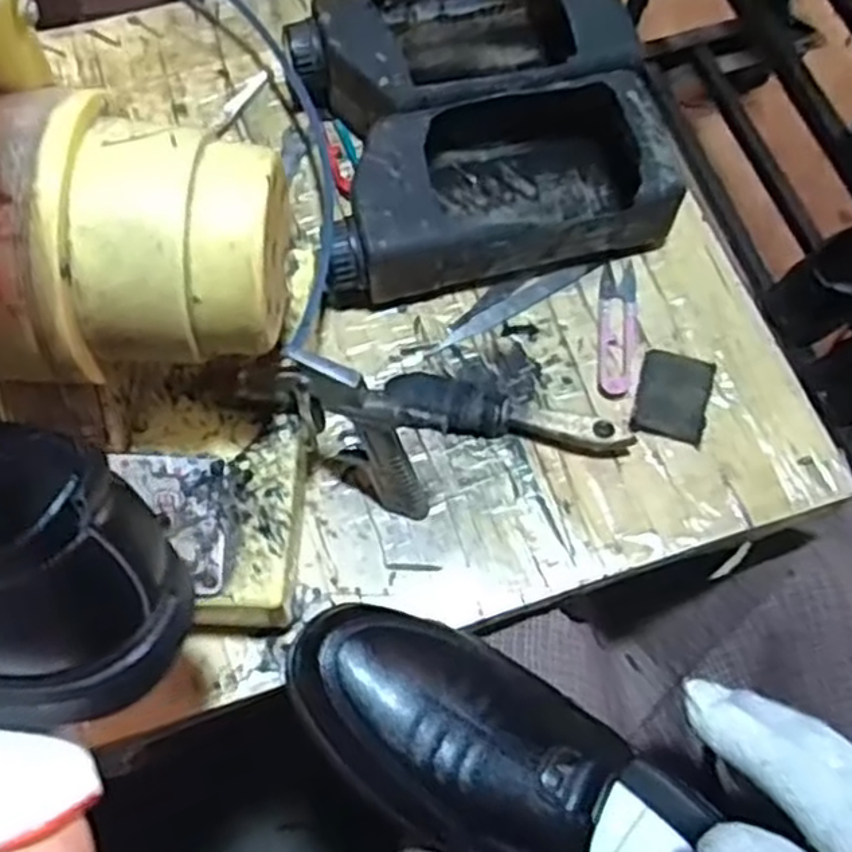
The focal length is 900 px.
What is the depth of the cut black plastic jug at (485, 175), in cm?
57.0
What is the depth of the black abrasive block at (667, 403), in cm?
54.2
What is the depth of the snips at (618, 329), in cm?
56.0
